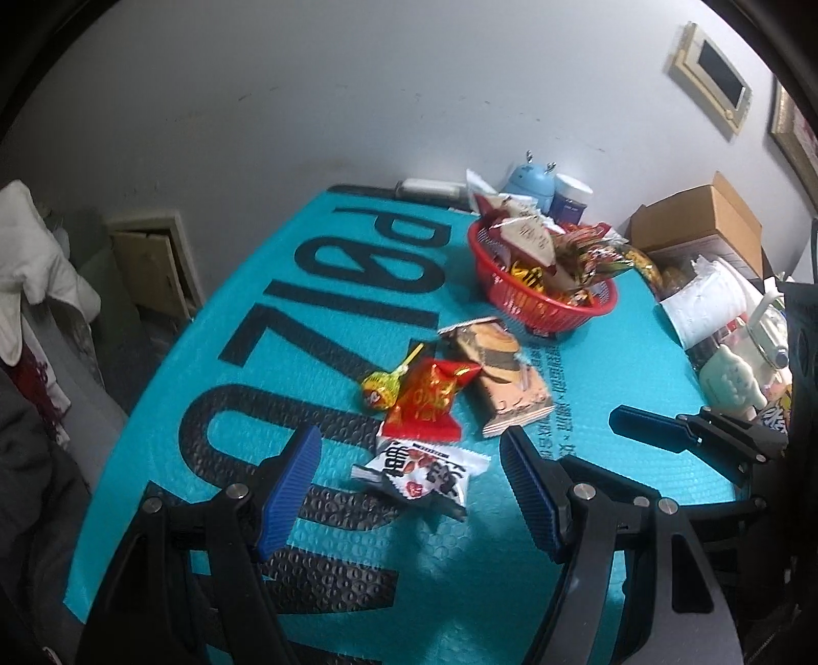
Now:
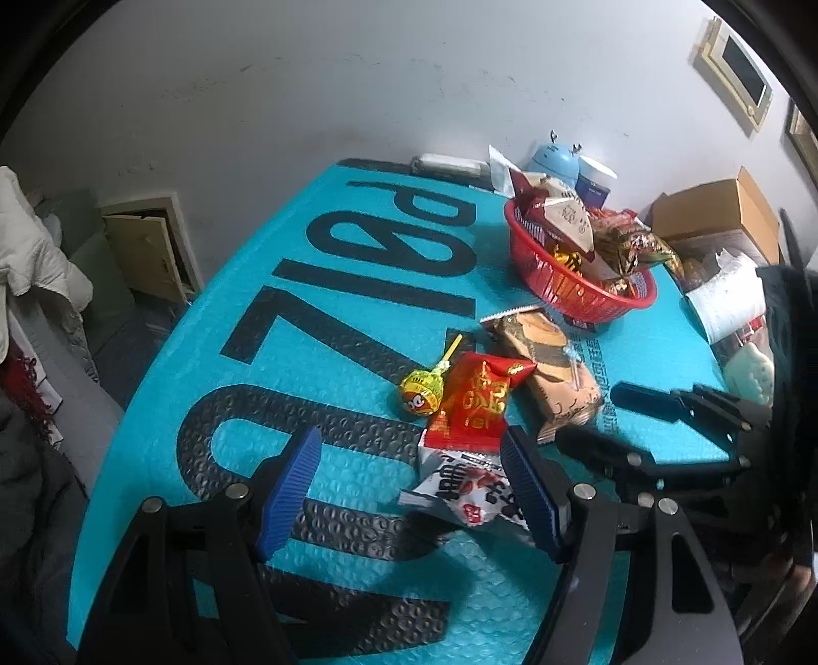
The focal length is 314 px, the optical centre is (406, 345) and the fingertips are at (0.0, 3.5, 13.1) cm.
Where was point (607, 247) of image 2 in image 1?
[567, 261]
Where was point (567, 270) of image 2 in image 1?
[521, 284]
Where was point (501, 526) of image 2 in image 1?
[439, 501]
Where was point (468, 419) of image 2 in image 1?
[418, 412]
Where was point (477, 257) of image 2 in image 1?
[446, 275]
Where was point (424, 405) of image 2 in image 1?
[379, 400]
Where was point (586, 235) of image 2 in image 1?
[547, 250]
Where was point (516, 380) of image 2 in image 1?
[463, 380]
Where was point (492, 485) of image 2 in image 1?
[430, 466]
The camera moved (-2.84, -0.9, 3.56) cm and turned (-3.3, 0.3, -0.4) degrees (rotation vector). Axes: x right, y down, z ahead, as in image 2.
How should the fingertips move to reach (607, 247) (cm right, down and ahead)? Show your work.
Same point in image 1: (567, 261)
Lens distortion: too large to triangulate
Depth by eye ≈ 25.3 cm
Right of the camera ≈ 19.7 cm
Down from the camera ≈ -9.7 cm
From the fingertips = (right, down, depth) - fingertips = (19.7, -9.7, 25.3) - (0.0, 3.5, 13.1) = (19.7, -13.2, 12.2) cm
Between the fingers? no
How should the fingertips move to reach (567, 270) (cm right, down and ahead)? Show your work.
Same point in image 1: (521, 284)
Lens distortion: too large to triangulate
Depth by eye ≈ 21.2 cm
Right of the camera ≈ 12.2 cm
Down from the camera ≈ -5.7 cm
From the fingertips = (right, down, depth) - fingertips = (12.2, -5.7, 21.2) - (0.0, 3.5, 13.1) = (12.2, -9.2, 8.1) cm
Between the fingers? no
